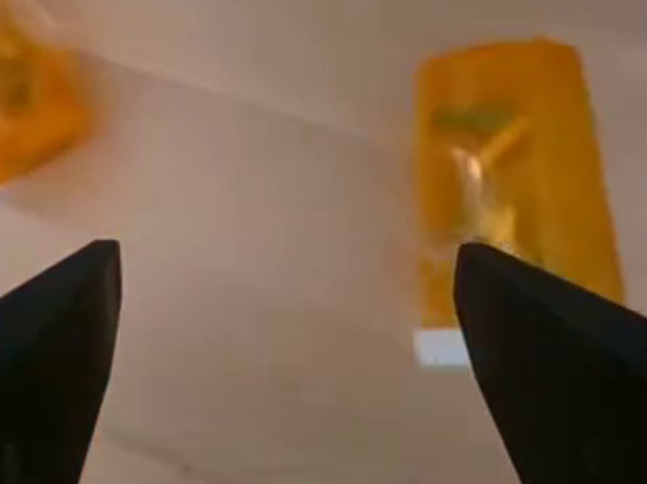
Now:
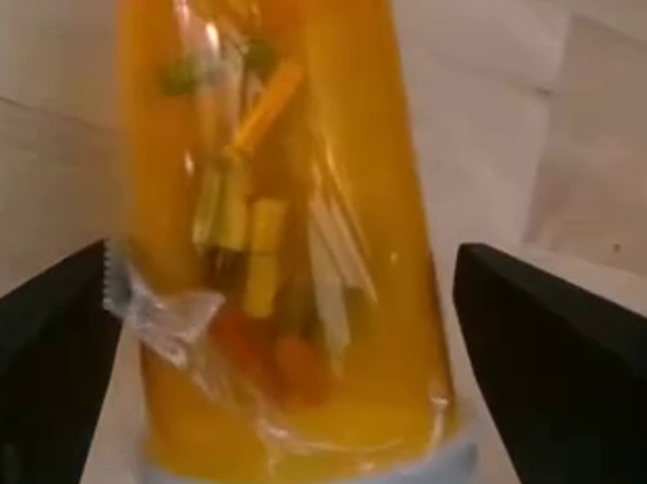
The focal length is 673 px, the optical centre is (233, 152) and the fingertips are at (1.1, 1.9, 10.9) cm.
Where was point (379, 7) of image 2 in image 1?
[574, 79]
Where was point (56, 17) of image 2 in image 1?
[380, 86]
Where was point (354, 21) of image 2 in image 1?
[555, 88]
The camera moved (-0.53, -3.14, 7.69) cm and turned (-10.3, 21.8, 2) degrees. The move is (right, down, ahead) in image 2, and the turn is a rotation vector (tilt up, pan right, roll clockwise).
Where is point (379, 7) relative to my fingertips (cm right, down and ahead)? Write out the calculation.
Match in image 1: (574, 79)
Lens distortion: small
Corrected for the turn = (574, 79) rotated by (10.3, -21.8, -2) degrees = (294, -41)
Disparity in x = 294 - 379 = -85 px
Pixels from centre = 294 - 233 = 61 px
Depth = (focal length * move right - pixels from centre * move ahead) / disparity = (673 * (-0.53) - 61 * 7.69) / (-85) = (-356.69 - 469.09) / (-85) = -825.78 / (-85) = 9.7 cm
Right of the camera = (x - centre x) * depth / focal length = (379 - 233) * 9.7 / 673 = 2.1 cm
Down from the camera = (y - centre y) * depth / focal length = (7 - 152) * 9.7 / 673 = -2.1 cm
From the fingertips = (right, down, depth) - fingertips = (2.1, -2.1, 9.7) - (1.1, 1.9, 10.9) = (1.0, -4.0, -1.2) cm
Is that point where the fingertips would close? no
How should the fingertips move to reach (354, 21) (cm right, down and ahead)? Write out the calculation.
Match in image 1: (555, 88)
Lens distortion: small
Corrected for the turn = (555, 88) rotated by (10.3, -21.8, -2) degrees = (278, -33)
Disparity in x = 278 - 354 = -76 px
Pixels from centre = 278 - 233 = 45 px
Depth = (focal length * move right - pixels from centre * move ahead) / disparity = (673 * (-0.53) - 45 * 7.69) / (-76) = (-356.69 - 346.05) / (-76) = -702.74 / (-76) = 9.2 cm
Right of the camera = (x - centre x) * depth / focal length = (354 - 233) * 9.2 / 673 = 1.7 cm
Down from the camera = (y - centre y) * depth / focal length = (21 - 152) * 9.2 / 673 = -1.8 cm
From the fingertips = (right, down, depth) - fingertips = (1.7, -1.8, 9.2) - (1.1, 1.9, 10.9) = (0.6, -3.7, -1.7) cm
Is that point where the fingertips would close? no
